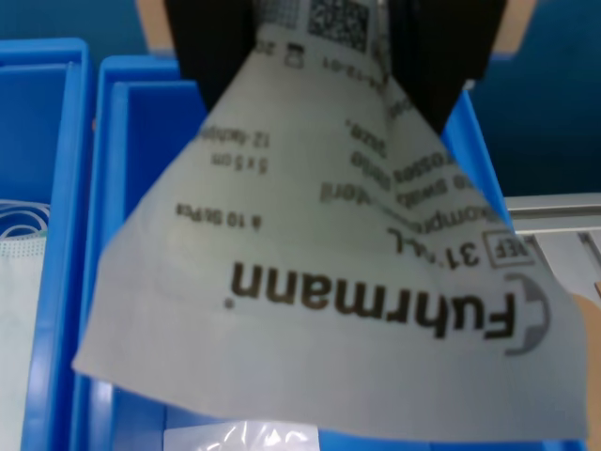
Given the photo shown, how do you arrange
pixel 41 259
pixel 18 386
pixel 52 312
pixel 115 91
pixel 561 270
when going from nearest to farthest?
pixel 52 312
pixel 115 91
pixel 18 386
pixel 41 259
pixel 561 270

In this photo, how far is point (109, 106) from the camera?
0.755 ft

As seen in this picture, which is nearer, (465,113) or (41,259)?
(465,113)

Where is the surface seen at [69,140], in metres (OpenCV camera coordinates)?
(-0.087, -0.031, 0.217)

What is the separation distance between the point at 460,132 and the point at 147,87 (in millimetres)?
128

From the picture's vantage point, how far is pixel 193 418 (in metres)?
0.29

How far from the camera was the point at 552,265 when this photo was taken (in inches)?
15.44

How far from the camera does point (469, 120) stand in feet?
0.76

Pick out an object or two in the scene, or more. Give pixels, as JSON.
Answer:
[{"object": "packet", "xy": [319, 283]}]

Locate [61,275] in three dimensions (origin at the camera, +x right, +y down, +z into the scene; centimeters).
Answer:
(-7.9, 1.7, 19.1)

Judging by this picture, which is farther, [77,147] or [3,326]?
[3,326]

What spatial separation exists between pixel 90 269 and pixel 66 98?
0.246 feet

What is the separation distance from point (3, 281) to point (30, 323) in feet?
0.10

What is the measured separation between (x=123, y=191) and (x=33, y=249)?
0.14 m

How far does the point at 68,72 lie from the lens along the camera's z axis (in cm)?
23.1

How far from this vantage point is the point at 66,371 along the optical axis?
17.7cm

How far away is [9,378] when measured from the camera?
27.9 centimetres

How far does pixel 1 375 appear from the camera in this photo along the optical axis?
279 millimetres
